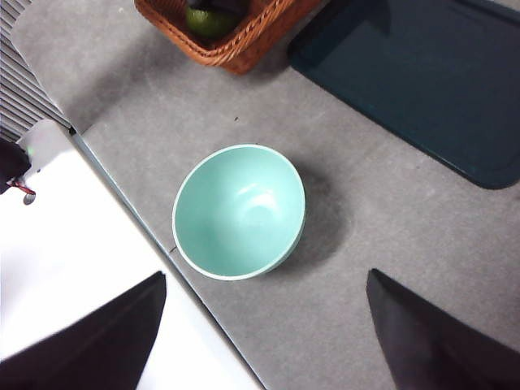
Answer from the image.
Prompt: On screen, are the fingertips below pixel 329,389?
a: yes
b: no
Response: b

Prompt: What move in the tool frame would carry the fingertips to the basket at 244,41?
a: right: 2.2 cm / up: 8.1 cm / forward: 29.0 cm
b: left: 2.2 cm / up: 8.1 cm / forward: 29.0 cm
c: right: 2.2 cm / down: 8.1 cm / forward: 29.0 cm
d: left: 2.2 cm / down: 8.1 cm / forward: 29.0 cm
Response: b

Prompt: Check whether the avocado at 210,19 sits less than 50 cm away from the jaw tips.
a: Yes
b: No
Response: a

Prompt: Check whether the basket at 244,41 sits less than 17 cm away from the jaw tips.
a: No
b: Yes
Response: a

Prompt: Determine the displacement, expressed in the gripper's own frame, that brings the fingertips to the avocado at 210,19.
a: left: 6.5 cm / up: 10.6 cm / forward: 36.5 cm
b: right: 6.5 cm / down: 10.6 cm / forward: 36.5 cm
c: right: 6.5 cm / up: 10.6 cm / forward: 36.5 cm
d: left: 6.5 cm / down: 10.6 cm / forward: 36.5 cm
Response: a

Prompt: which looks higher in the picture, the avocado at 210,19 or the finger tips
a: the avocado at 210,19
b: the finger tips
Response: a

